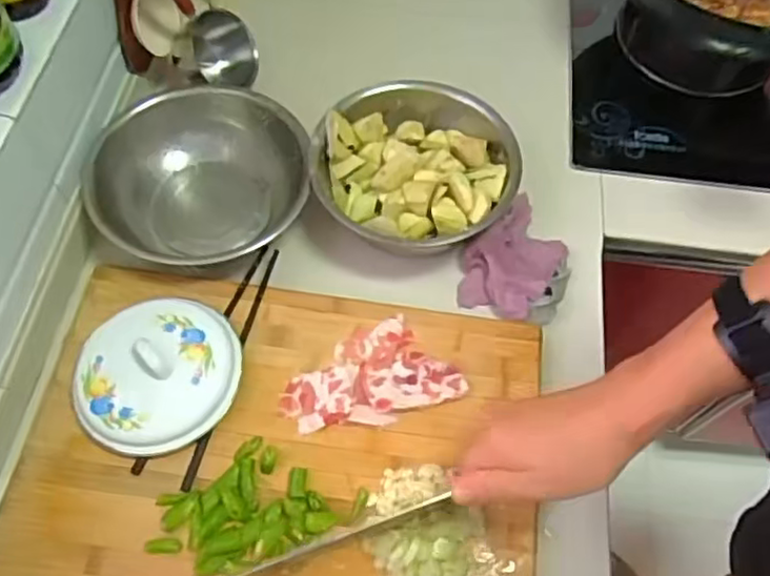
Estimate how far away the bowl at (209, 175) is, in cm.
72.8
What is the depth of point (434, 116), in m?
0.69
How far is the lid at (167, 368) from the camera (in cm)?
61.1
